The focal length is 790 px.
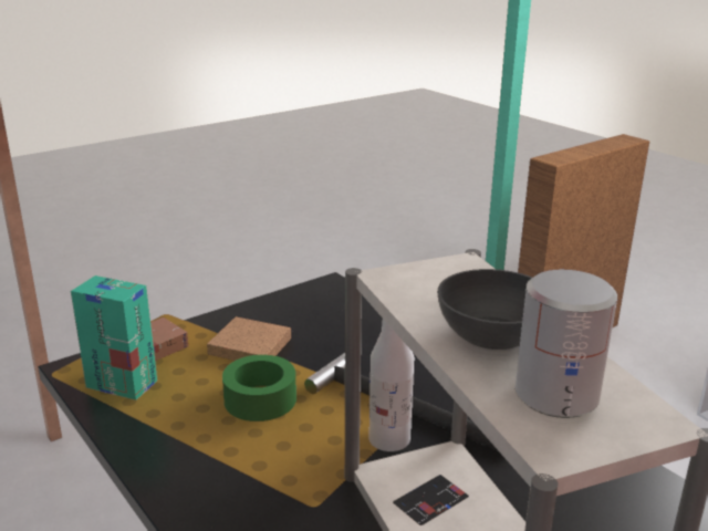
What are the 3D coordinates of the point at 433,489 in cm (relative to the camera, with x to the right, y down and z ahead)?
(10.3, 29.0, 101.9)

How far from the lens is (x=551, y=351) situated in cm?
64.8

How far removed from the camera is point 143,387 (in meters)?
1.236

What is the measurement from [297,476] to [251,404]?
146 mm

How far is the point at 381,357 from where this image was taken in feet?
3.485

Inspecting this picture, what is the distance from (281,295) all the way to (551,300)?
37.83 inches

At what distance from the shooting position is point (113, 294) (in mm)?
1168

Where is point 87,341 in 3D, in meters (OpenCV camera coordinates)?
(-0.409, 0.117, 1.209)

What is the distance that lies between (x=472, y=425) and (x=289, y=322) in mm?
450

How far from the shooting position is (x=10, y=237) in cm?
223.3

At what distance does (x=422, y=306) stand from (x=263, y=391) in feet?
1.309

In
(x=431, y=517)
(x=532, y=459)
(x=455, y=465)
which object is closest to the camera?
(x=532, y=459)

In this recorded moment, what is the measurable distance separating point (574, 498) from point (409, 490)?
21.9cm

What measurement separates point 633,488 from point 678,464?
1.585 metres

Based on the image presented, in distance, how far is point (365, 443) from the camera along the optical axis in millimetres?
1133

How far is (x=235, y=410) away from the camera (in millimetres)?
1181

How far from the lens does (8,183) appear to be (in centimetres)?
216.5

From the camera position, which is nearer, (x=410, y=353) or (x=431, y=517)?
(x=431, y=517)

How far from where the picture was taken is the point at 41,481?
2.362m

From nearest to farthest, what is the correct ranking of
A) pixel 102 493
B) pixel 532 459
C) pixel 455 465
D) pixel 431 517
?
pixel 532 459, pixel 431 517, pixel 455 465, pixel 102 493

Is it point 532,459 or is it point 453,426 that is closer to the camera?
point 532,459

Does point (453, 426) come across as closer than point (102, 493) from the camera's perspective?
Yes

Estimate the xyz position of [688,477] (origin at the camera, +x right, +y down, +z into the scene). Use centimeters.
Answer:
(28.6, 18.1, 67.2)
